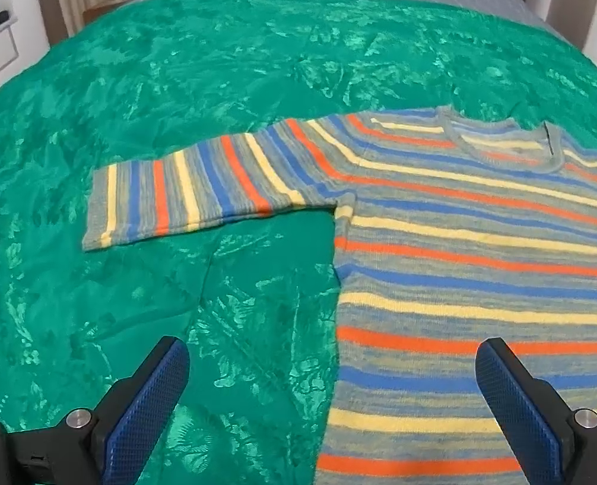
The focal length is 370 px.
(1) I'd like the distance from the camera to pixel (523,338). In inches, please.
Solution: 8.5
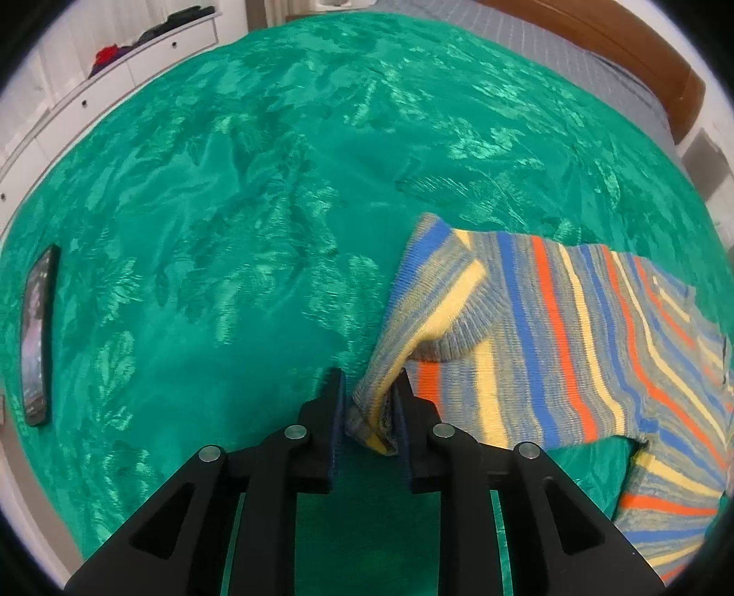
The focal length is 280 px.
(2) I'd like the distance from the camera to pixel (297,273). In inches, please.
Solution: 5.2
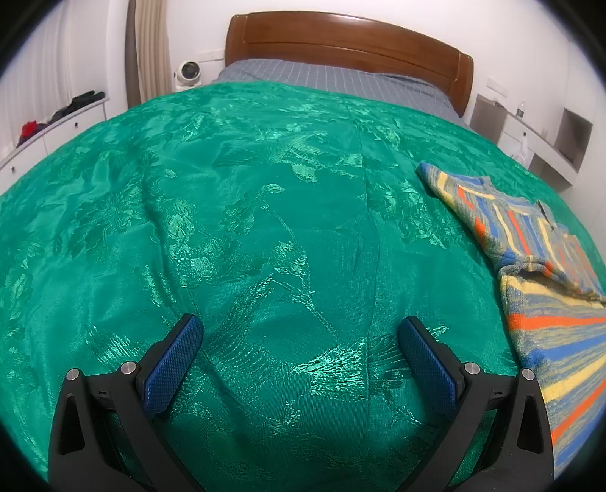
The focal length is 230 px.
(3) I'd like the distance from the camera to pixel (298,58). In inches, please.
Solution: 45.4
